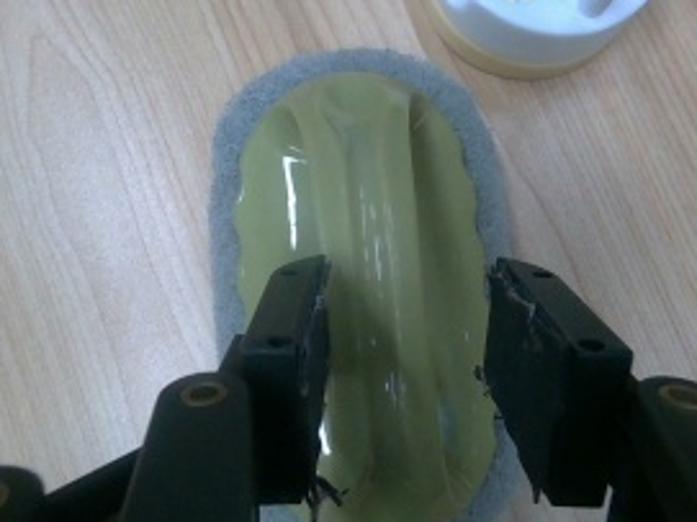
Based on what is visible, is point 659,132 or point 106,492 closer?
point 106,492

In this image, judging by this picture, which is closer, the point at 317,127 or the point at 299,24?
the point at 317,127

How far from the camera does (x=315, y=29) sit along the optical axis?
0.586 feet

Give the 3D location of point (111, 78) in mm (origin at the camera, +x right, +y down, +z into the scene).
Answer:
(-74, -57, 176)

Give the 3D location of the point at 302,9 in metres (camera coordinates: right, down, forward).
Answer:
(-0.015, -0.080, 0.180)

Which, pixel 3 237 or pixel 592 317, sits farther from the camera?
pixel 3 237

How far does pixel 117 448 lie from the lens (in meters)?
0.162

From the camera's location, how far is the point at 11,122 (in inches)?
6.85

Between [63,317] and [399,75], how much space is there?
0.396ft

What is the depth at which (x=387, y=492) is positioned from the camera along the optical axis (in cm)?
12.5

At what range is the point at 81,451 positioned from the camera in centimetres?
16.2

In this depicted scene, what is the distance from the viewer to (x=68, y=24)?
7.02 inches

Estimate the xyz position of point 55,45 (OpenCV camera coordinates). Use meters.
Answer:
(-0.092, -0.068, 0.177)

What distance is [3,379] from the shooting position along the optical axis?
164 mm

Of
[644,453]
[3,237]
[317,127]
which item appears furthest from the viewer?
[3,237]

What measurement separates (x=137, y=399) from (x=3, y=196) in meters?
0.075

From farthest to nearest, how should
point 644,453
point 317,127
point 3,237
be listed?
1. point 3,237
2. point 317,127
3. point 644,453

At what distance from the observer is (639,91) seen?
0.178 m

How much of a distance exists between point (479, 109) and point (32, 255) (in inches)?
5.68

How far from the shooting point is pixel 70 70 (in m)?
0.176

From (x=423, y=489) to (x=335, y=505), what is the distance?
0.066ft

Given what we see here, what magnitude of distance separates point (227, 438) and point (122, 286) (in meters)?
0.119

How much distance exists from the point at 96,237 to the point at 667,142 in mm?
179
